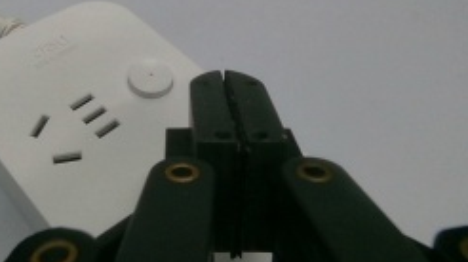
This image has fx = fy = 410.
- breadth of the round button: 1.4 cm.
